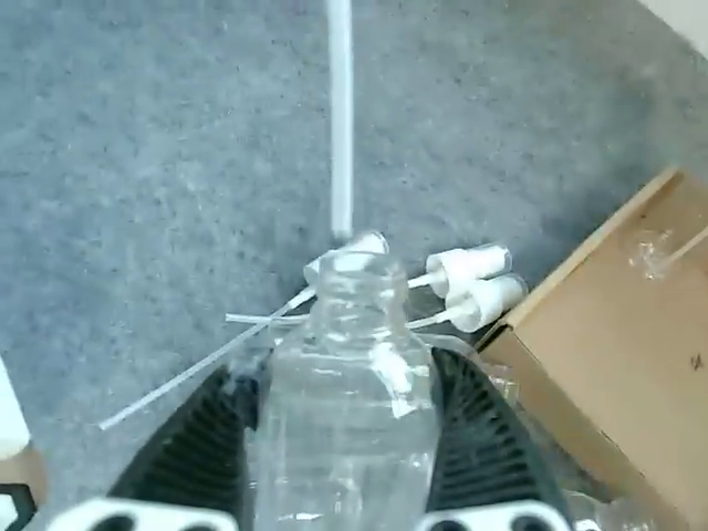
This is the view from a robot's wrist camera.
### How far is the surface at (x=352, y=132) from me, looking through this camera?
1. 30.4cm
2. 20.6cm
1. 30.4cm

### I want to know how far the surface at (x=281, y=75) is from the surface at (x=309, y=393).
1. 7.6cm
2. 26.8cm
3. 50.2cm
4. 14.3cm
2. 26.8cm

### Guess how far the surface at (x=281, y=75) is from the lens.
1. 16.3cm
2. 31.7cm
2. 31.7cm

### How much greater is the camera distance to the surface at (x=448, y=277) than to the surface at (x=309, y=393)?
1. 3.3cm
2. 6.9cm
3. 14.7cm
3. 14.7cm

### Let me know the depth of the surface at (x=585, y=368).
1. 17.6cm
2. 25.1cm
2. 25.1cm

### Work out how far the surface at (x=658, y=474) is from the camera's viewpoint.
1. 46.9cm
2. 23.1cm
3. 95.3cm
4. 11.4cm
2. 23.1cm

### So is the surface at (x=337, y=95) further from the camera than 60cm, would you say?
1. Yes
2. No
2. No

